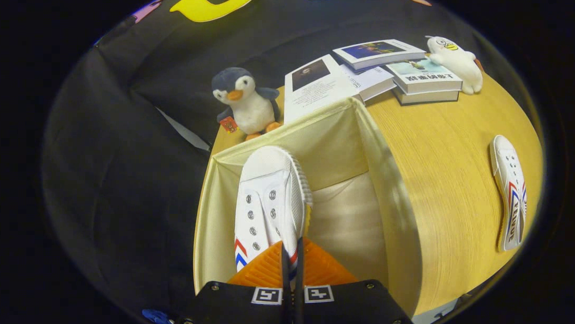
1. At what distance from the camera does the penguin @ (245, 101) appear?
391 millimeters.
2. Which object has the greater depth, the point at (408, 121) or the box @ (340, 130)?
The point at (408, 121).
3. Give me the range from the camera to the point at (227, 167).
235 millimeters.
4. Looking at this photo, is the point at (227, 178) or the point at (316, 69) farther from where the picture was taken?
The point at (316, 69).
